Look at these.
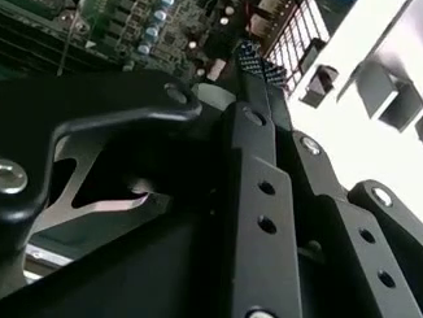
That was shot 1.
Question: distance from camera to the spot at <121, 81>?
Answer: about 0.107m

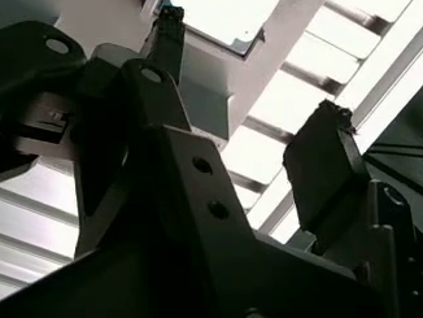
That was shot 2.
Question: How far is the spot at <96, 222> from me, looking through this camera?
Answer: about 0.102m

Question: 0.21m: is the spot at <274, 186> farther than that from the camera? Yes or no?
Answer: yes

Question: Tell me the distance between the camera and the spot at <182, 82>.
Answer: about 0.258m

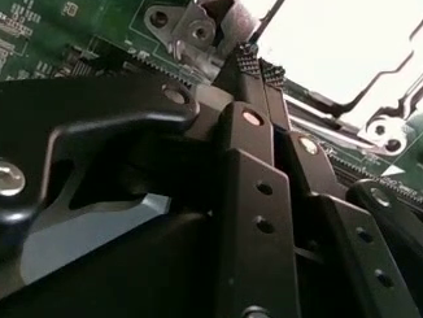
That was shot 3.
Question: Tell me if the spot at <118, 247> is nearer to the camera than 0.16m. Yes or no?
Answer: yes

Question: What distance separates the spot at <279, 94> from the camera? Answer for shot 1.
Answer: about 0.146m

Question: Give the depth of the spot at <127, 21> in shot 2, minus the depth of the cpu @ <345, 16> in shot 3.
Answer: 0.097m

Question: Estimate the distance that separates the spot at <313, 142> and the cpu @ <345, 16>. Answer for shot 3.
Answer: about 0.044m

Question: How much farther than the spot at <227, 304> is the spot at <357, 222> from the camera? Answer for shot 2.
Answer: about 0.052m

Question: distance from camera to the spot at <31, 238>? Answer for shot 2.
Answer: about 0.347m

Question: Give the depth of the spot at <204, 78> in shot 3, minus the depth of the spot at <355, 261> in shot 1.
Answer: 0.083m

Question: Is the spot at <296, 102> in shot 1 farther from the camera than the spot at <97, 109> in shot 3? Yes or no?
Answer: yes

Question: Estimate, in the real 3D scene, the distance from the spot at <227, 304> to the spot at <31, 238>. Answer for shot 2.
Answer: about 0.307m

